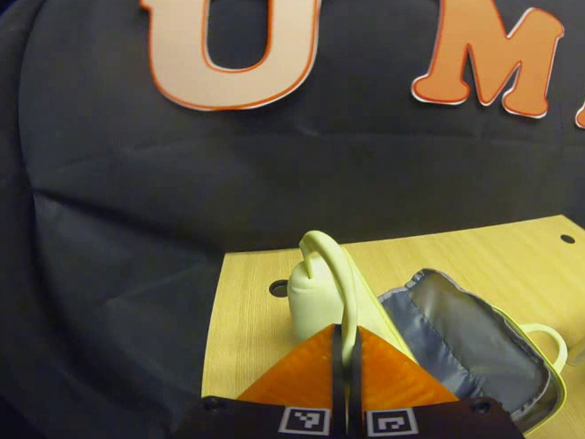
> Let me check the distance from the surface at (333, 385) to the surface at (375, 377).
About 1.6 cm.
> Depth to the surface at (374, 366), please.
About 9.2 cm.
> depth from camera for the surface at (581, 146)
About 34.3 cm.
